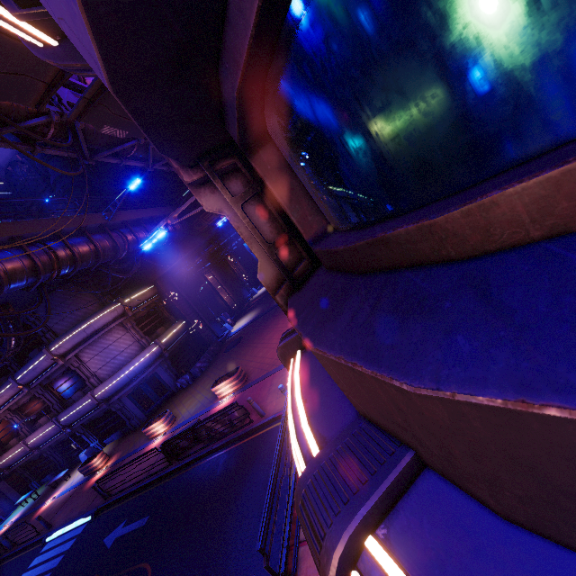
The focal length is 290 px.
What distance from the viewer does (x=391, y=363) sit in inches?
43.0

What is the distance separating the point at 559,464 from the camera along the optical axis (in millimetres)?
713

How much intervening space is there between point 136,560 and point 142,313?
20.1 m

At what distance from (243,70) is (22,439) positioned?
36.2m

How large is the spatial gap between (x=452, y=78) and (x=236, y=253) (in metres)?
52.8

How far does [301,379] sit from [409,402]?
77.8 inches

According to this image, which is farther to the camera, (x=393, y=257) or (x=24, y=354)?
(x=24, y=354)

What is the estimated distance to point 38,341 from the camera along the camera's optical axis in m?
22.9

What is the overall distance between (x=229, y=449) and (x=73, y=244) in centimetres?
1255

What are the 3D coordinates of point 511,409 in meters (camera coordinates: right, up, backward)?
(0.55, -0.30, -0.71)

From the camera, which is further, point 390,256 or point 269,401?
point 269,401

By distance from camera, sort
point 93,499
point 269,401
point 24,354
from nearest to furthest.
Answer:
point 269,401 → point 93,499 → point 24,354

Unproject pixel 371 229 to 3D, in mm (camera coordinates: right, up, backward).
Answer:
(473, 335, -1636)

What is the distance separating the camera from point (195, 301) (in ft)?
109

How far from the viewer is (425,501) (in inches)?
50.1

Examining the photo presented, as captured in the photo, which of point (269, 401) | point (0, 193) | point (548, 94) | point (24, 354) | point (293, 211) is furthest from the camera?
point (0, 193)

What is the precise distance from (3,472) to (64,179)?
28217 millimetres

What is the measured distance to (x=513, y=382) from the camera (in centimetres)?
73

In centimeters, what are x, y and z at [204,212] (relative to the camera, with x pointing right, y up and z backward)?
(-743, 671, -2570)

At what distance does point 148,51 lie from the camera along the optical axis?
1.28m

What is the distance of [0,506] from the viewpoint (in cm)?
2631

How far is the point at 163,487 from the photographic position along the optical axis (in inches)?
523

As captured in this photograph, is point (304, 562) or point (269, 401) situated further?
point (269, 401)
